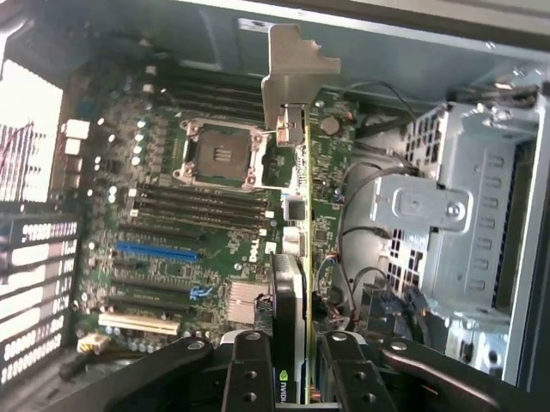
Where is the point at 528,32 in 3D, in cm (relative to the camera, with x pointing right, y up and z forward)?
(18.1, 12.7, 23.9)

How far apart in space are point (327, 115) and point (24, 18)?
28.0cm

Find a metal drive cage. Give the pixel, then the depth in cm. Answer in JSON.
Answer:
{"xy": [447, 214], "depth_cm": 30.5}

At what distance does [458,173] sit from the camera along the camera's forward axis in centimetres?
30.4

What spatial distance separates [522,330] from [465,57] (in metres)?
0.21

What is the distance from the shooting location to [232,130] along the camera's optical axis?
14.91 inches

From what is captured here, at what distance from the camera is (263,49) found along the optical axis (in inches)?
12.16

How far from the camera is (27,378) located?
310 millimetres

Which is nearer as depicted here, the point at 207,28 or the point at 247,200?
the point at 207,28

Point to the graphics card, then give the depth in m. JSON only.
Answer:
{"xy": [290, 292], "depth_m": 0.129}

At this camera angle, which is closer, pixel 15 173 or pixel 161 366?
pixel 161 366

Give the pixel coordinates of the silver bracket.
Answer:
[296, 78]

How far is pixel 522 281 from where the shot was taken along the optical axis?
239 millimetres

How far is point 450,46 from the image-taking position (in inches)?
9.60

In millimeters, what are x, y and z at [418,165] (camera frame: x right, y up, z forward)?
(150, 47, 351)

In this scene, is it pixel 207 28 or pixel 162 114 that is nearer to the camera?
pixel 207 28

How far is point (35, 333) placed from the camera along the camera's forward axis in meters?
0.32

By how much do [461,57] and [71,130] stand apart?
0.37 m

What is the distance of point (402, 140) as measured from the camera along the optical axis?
0.40 meters

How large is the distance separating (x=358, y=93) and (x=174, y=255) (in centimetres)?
27.2

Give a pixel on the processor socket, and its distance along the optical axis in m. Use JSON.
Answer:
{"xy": [214, 154], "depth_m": 0.377}
